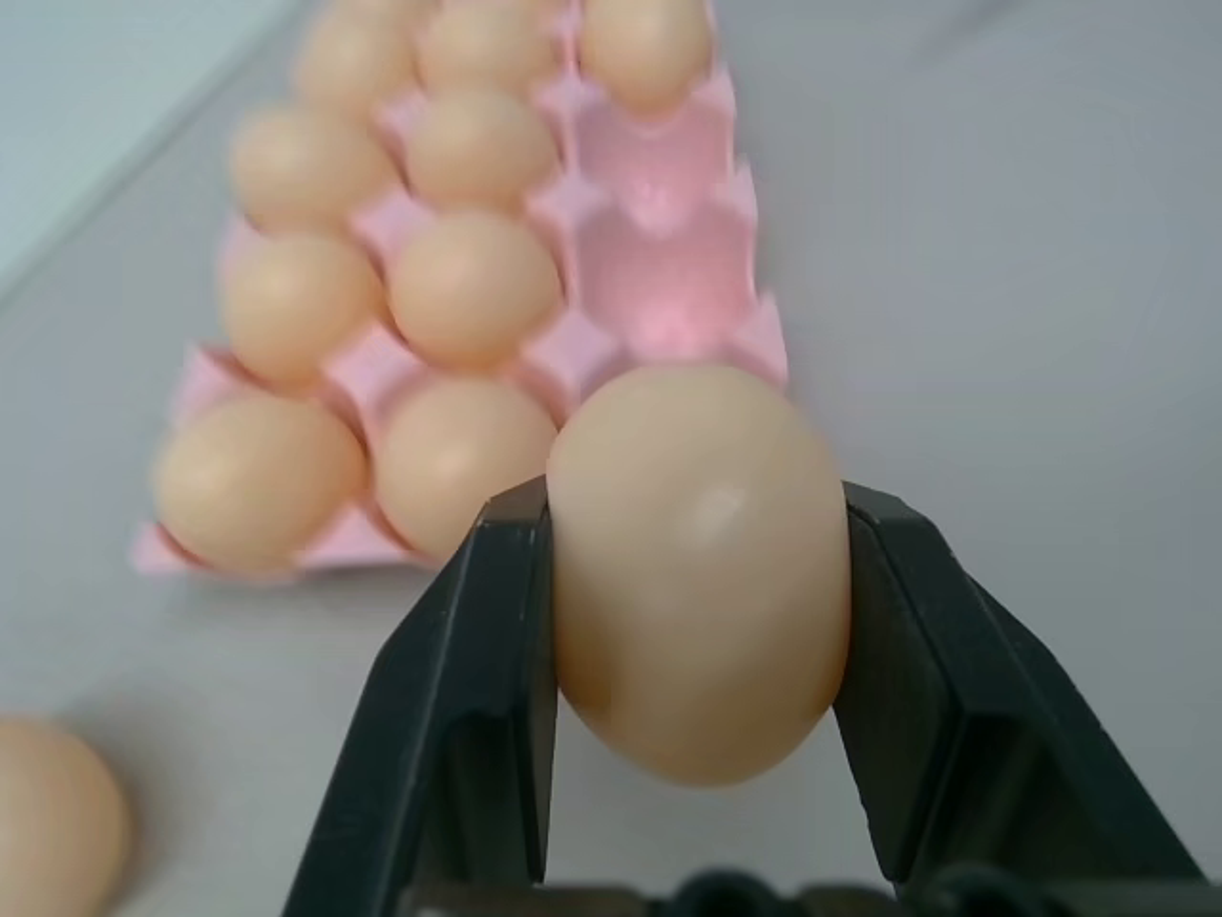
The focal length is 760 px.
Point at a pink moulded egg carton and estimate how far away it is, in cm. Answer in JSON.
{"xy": [646, 218], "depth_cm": 19.4}
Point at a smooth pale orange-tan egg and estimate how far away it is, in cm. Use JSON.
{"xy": [464, 440], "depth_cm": 14.0}
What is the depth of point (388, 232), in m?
0.182
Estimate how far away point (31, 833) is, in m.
0.124
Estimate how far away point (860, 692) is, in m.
0.079
